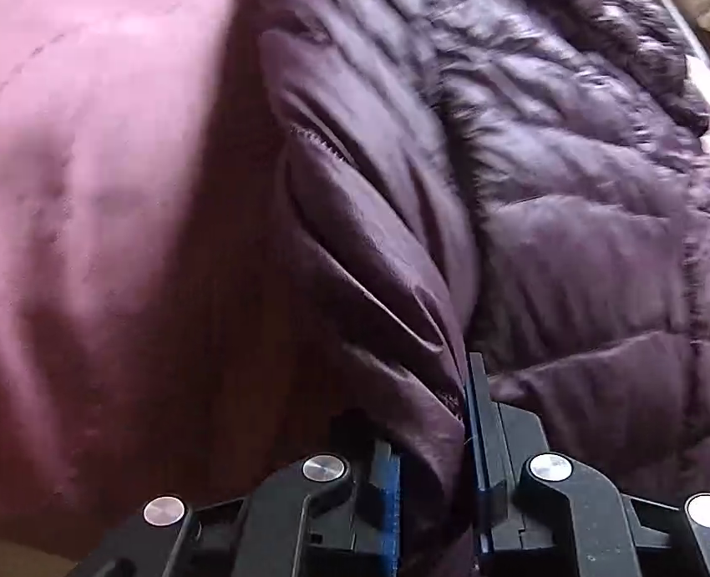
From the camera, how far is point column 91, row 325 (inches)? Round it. 5 inches
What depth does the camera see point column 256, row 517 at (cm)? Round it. 7 centimeters
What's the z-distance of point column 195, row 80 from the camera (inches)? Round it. 7 inches
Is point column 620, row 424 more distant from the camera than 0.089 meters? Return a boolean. True
